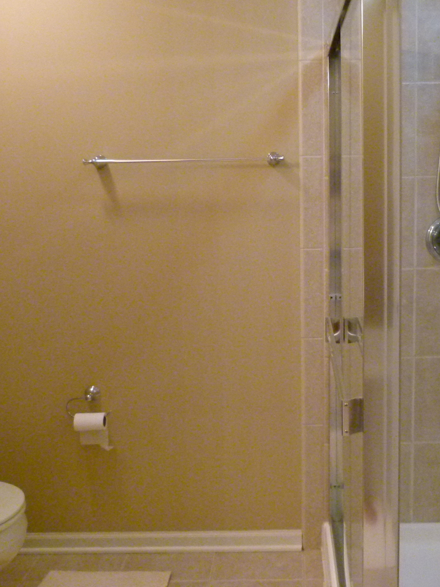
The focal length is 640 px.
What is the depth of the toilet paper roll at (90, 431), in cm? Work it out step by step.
Endpoints: (74, 428), (108, 429)
True size ≈ 12.2 cm
Size in pixels = sqrt((108 - 74)^2 + (429 - 428)^2) = 34 px
Depth = focal length * true size / size in pixels = 640 * 12.2 / 34 = 229.6 cm
